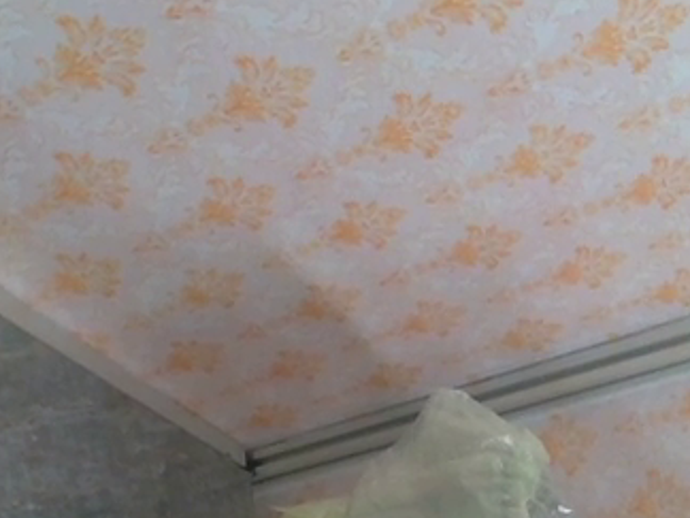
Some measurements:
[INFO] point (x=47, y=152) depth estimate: 483 mm
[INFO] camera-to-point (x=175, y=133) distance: 491 mm
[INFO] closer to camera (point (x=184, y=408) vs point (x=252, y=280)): point (x=252, y=280)
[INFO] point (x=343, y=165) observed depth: 537 mm
